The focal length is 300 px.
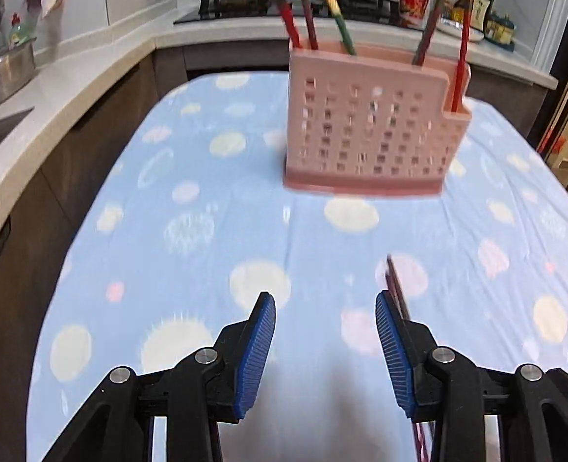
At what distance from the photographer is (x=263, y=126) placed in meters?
0.391

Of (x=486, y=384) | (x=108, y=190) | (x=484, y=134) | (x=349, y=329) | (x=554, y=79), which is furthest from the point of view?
(x=554, y=79)

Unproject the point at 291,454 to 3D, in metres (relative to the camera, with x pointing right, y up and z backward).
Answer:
(-0.001, -0.145, -0.157)

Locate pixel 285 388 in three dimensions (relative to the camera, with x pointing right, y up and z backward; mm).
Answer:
(-2, -108, -188)

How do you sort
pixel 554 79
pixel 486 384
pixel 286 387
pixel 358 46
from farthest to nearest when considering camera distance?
pixel 554 79 > pixel 358 46 > pixel 286 387 > pixel 486 384

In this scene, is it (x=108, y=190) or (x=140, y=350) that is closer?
(x=140, y=350)

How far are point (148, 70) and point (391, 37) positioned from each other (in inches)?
25.54

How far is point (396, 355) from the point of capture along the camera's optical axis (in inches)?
3.30

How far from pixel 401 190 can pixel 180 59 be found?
0.704 metres

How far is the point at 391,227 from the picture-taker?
0.280m

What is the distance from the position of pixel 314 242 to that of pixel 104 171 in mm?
495

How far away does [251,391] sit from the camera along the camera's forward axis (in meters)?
0.083

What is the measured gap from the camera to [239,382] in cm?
7.7

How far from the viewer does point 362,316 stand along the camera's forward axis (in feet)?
0.729

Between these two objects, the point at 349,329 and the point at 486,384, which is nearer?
the point at 486,384

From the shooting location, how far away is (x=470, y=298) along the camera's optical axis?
0.226 m

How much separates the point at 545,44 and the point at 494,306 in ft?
3.670

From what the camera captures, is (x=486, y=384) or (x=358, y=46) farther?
(x=358, y=46)

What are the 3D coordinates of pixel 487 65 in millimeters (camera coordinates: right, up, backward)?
(594, 498, -649)

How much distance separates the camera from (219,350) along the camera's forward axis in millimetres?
91

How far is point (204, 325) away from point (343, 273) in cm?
12.0

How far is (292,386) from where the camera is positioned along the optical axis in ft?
0.619

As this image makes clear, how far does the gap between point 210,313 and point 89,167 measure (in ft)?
1.441
